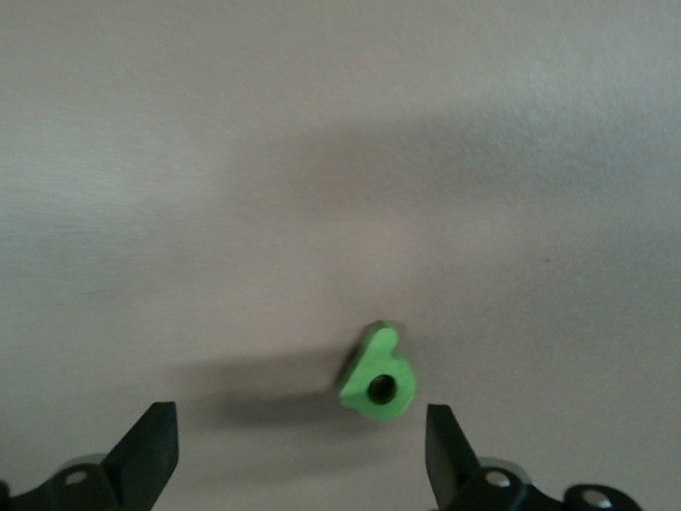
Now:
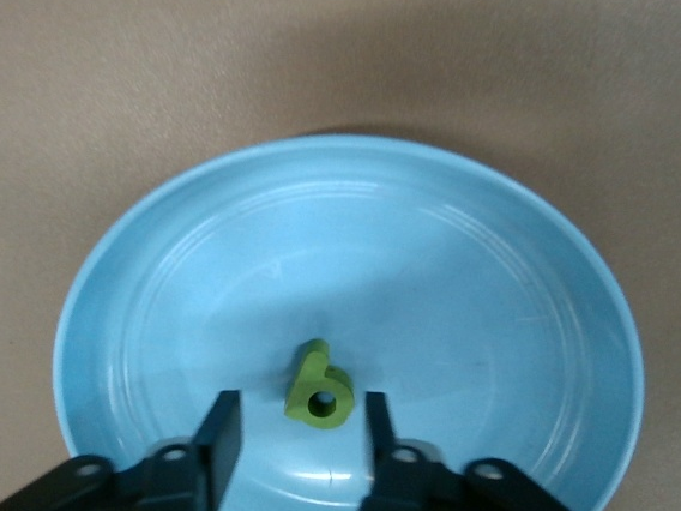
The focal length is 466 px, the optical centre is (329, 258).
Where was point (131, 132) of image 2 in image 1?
out of view
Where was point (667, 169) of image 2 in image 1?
[36, 473]
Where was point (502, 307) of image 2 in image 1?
out of view
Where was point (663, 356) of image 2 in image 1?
out of view
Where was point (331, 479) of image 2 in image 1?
out of view
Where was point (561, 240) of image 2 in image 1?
out of view
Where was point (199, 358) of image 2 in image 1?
out of view
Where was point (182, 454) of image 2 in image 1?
on the gripper
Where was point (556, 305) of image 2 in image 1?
out of view
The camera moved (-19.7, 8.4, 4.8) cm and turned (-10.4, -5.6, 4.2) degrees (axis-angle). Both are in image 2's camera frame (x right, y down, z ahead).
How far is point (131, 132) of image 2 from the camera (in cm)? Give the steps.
Same point in image 1: out of view, so can't triangulate
Depth by eye ≈ 15.4 cm
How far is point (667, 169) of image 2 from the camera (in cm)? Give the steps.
Same point in image 1: (36, 473)
Lens distortion: small
Corrected for the turn = (36, 473) rotated by (10.4, 5.6, -4.2) degrees = (124, 386)
Shift in x = 124 - 667 = -543 px
Pixels from centre = 124 - 329 = -205 px
Depth = (focal length × move right - pixels from centre × move ahead) / shift = (466 × (-19.7) - (-205) × 4.8) / (-543) = (-9180.2 - (-984)) / (-543) = -8196.2 / (-543) = 15.1 cm
